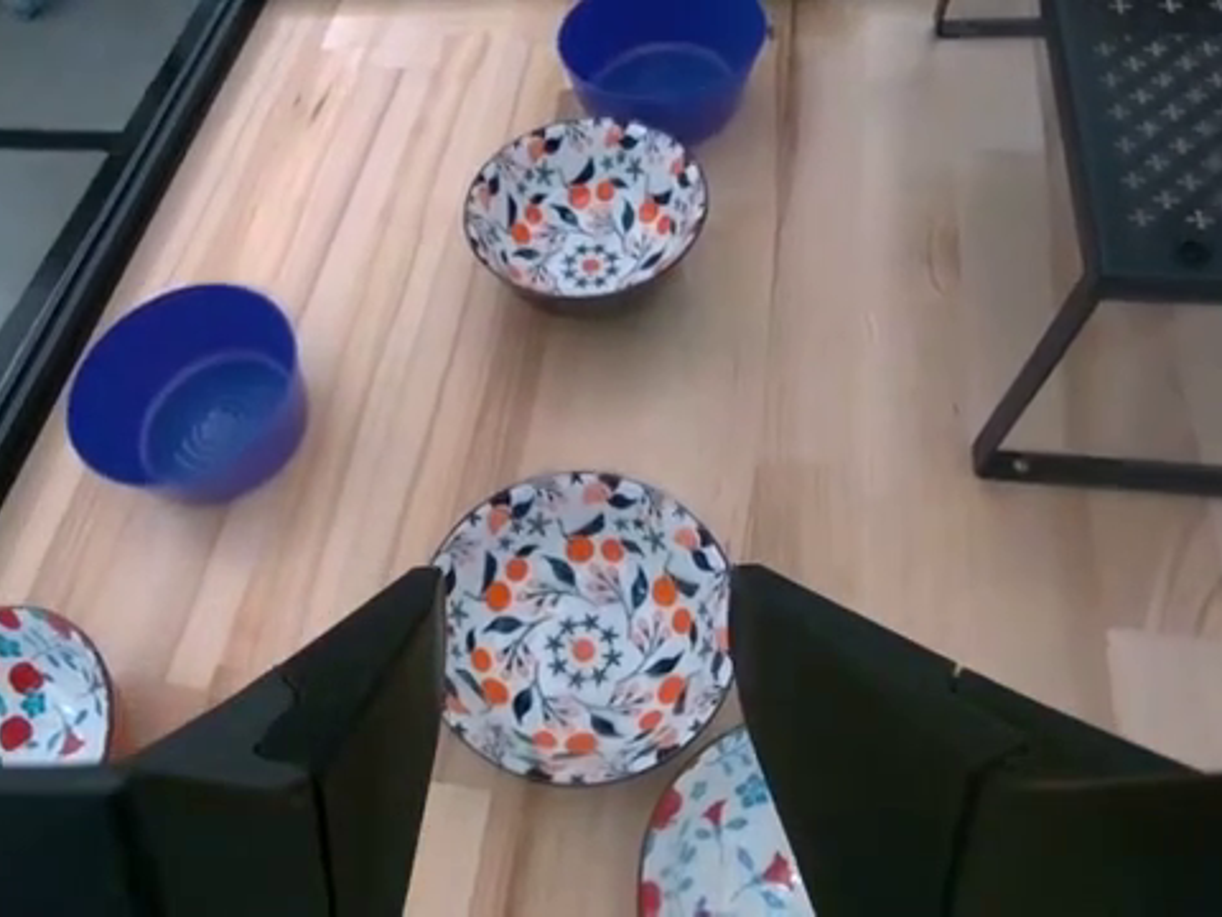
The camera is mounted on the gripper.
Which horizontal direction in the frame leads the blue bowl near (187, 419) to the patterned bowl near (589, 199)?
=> right
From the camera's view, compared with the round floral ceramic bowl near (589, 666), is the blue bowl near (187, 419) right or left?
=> left
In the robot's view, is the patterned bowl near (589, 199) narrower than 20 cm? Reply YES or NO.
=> YES
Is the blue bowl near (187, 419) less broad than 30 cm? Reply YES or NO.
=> YES
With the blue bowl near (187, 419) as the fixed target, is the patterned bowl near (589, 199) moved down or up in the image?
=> down
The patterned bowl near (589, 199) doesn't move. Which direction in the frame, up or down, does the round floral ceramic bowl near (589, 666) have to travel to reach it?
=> up
